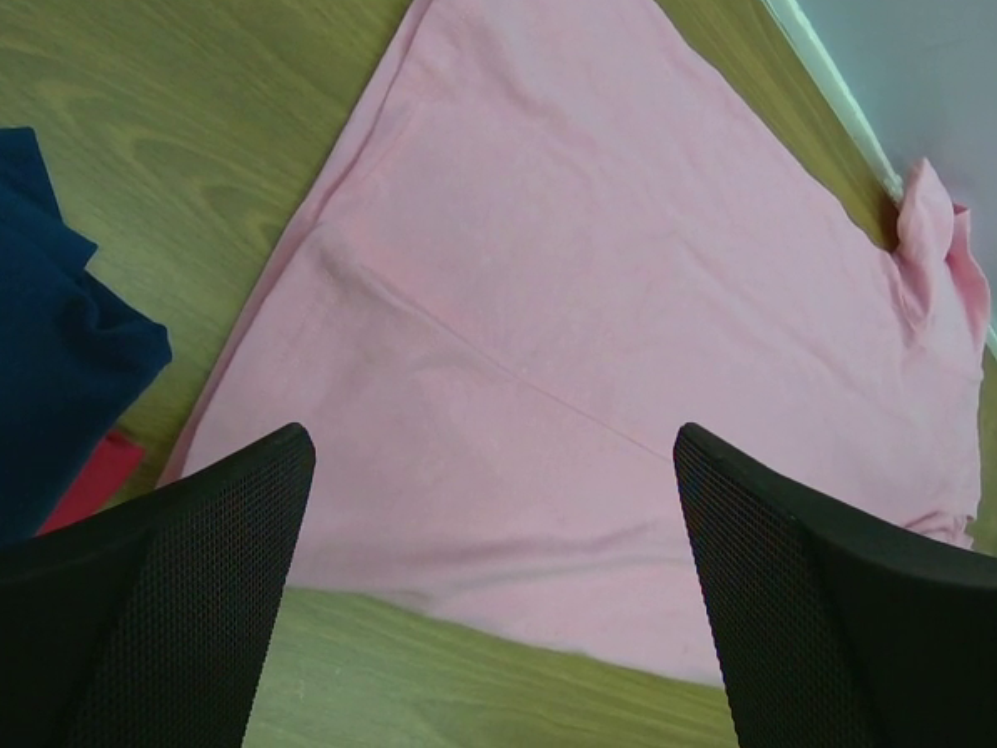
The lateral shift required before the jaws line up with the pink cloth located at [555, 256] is 1.0 in right.
